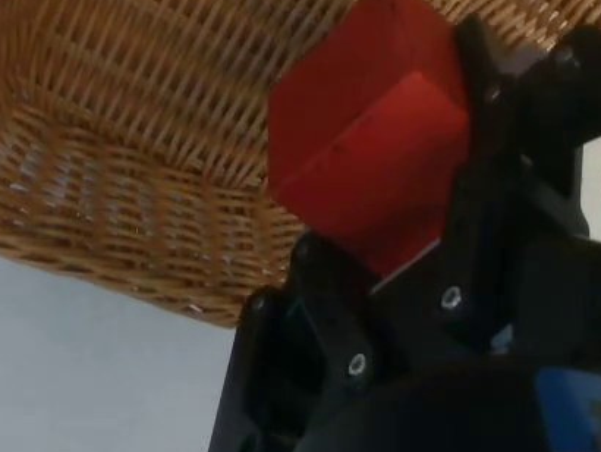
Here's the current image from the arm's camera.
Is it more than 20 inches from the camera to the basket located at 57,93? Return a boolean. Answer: false
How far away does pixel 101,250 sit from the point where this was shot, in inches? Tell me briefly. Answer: From where the picture was taken, pixel 101,250 is about 13.1 inches away.
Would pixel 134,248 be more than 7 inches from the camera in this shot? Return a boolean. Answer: true
